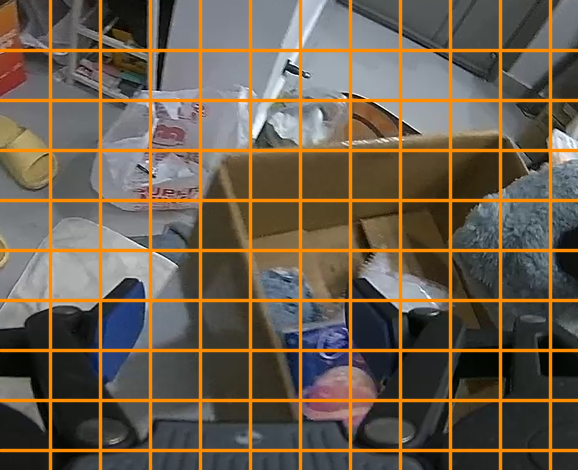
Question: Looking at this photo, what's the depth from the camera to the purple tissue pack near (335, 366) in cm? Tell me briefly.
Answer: Looks like 24.8 cm.

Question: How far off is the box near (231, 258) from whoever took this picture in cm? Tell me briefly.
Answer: Looks like 21.8 cm.

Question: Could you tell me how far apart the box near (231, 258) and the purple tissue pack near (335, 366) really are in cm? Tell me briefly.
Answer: approx 8.2 cm

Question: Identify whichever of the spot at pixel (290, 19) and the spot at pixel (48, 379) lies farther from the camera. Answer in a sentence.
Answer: The spot at pixel (290, 19) is more distant.

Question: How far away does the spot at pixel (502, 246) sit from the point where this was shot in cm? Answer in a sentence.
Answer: It's about 18.6 cm away.

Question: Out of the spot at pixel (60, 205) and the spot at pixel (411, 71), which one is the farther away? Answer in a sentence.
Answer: That's the spot at pixel (411, 71).

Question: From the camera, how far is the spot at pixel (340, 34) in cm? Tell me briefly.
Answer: Maybe 165.0 cm.

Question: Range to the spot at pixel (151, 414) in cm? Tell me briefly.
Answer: Roughly 25.3 cm from the viewpoint.

